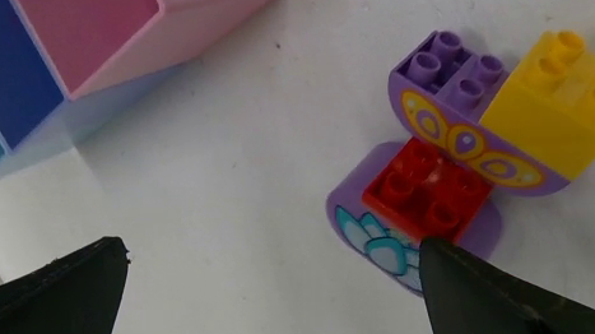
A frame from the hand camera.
Prompt: How wide is the red brick seen at (432, 184), for grasping purposes? Answer in a sentence.
Response: It's about 3.1 cm across.

Prompt: distance from the table seen at (260, 111) to the red brick seen at (432, 184)? Tell me briefly.
Response: ~10.8 cm

Prompt: Looking at this photo, is the purple brick seen at (451, 73) or the yellow brick seen at (559, 98) farther from where the picture was taken? Answer in a sentence.
Response: The purple brick is the farther one.

Prompt: Tell me: the table seen at (260, 111) or the red brick seen at (432, 184), which is nearer the camera? Tell me briefly.
Response: Should be the red brick.

